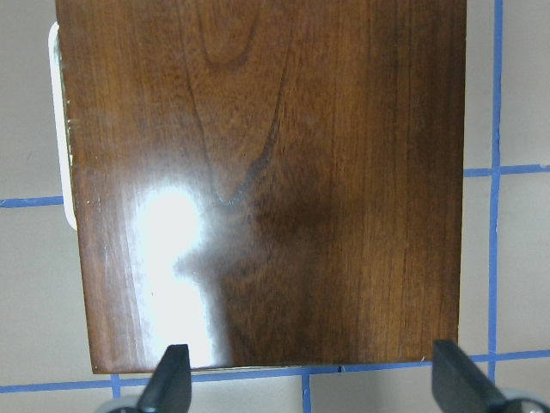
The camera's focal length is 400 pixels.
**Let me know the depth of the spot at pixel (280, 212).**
25.9 centimeters

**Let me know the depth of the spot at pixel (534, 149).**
48.4 centimeters

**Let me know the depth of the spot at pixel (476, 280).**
50.4 centimeters

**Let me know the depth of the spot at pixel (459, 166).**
26.0 centimeters

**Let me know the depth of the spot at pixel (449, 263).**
26.8 centimeters

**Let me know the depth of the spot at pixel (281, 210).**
25.9 centimeters

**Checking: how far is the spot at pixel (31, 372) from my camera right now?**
50.1 centimeters

